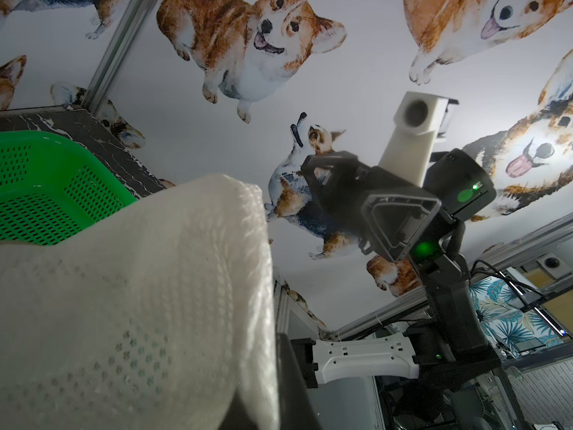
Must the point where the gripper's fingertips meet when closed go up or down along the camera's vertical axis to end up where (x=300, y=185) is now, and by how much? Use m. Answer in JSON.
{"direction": "up", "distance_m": 0.128}

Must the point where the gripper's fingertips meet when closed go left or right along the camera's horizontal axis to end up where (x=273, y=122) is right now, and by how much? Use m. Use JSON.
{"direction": "left", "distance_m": 0.030}

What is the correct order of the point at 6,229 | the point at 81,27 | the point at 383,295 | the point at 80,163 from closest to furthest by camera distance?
the point at 6,229, the point at 80,163, the point at 81,27, the point at 383,295

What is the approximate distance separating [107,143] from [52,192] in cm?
23.3

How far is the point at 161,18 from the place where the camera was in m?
0.541

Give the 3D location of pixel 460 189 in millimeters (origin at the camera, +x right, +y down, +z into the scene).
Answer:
(210, -30, 305)

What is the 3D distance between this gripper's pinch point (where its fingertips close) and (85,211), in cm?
51.3

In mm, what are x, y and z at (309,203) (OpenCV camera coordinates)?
(63, -31, 706)

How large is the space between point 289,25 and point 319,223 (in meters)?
0.473

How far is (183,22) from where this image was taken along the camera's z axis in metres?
0.541

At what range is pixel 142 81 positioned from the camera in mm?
607

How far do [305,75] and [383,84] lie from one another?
0.179 metres

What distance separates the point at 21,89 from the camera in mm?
455

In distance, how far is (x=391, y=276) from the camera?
0.774m

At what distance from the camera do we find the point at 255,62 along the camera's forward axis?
1.857 ft

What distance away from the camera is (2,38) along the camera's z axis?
366 mm

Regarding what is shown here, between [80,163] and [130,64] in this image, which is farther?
[130,64]

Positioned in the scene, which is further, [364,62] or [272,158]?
[272,158]

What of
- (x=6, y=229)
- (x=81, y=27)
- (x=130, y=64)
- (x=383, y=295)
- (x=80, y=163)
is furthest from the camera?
(x=383, y=295)

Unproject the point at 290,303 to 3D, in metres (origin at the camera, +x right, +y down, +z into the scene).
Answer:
(0.010, 0.281, 0.828)

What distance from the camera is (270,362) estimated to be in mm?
69

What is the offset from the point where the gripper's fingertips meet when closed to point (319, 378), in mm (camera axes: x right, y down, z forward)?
(69, 250, 385)

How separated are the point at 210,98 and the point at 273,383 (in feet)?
2.184

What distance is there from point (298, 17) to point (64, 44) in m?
0.492

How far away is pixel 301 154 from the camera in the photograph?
0.651m

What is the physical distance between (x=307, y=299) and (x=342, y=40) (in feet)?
2.365

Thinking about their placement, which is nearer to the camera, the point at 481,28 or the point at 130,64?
the point at 481,28
